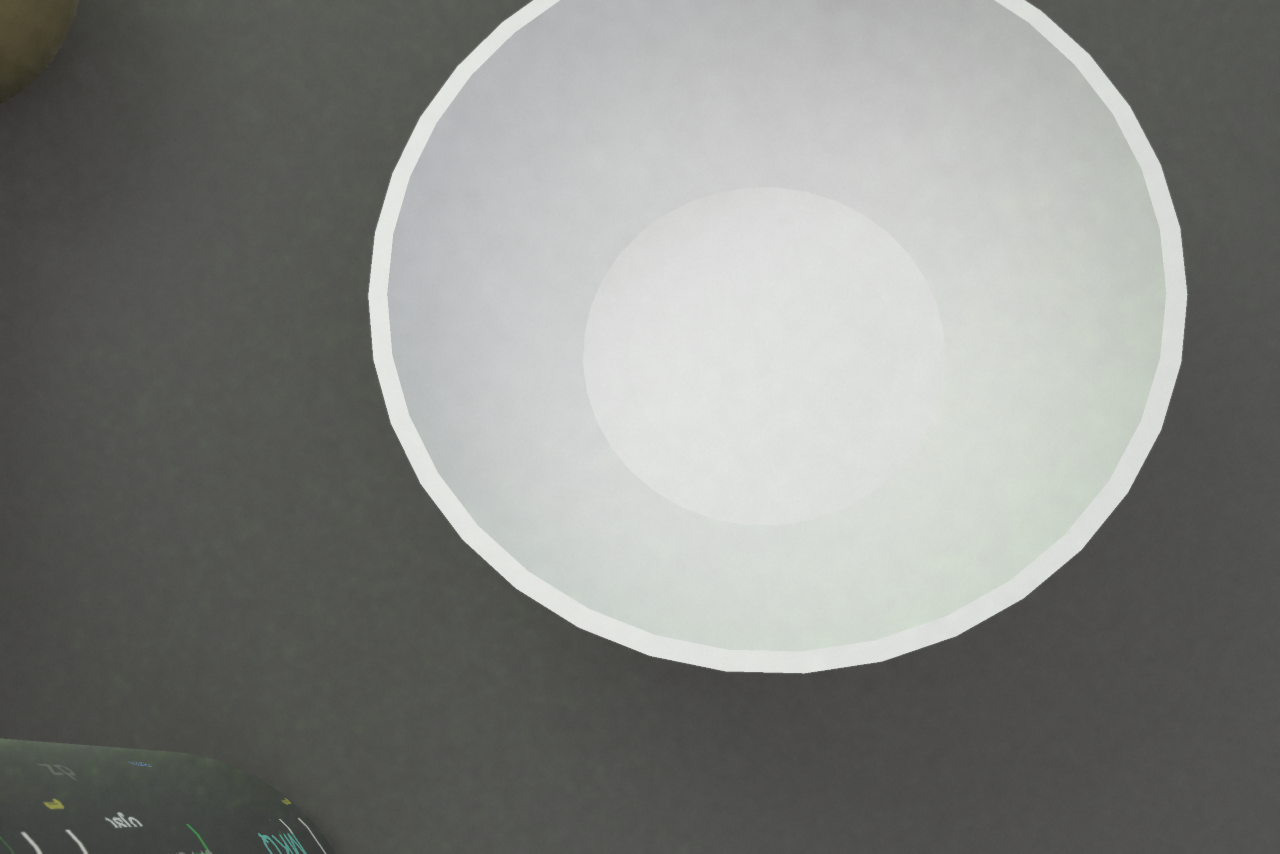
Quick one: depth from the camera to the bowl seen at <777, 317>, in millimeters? The camera sees the bowl seen at <777, 317> at a depth of 224 mm.
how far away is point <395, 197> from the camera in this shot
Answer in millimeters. From the look of it, point <395, 197> is 195 mm from the camera.
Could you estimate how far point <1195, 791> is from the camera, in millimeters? The camera is separated from point <1195, 791> by 199 mm.
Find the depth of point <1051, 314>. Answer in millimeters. The camera sees point <1051, 314> at a depth of 204 mm.
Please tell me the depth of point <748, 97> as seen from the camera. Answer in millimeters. Point <748, 97> has a depth from the camera of 225 mm.
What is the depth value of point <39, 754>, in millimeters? The depth of point <39, 754> is 150 mm.
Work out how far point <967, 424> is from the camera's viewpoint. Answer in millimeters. The camera's distance to point <967, 424> comes out to 210 mm.
